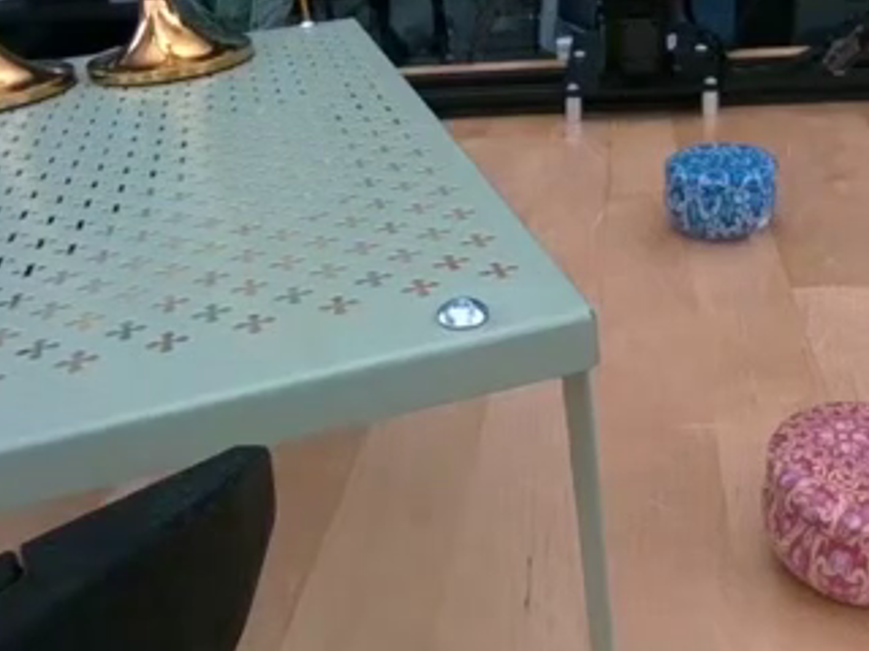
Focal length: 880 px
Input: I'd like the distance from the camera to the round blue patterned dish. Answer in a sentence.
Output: Its depth is about 19.2 inches.
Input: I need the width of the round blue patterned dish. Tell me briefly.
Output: 2.3 inches, roughly.
